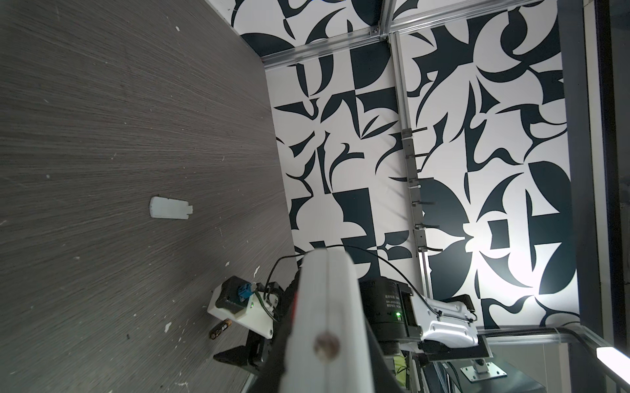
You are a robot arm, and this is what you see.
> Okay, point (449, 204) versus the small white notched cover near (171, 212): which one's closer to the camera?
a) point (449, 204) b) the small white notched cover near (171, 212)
b
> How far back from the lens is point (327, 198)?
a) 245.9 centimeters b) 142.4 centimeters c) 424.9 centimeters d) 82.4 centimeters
d
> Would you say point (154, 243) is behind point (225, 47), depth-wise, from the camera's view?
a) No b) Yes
a
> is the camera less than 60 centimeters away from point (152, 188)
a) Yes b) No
a
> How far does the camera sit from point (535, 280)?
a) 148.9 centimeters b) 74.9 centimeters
b
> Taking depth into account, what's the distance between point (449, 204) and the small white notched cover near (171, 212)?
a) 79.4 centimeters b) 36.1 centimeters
a
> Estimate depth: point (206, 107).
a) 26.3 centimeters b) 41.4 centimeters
b
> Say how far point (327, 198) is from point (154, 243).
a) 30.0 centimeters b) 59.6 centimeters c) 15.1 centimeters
b
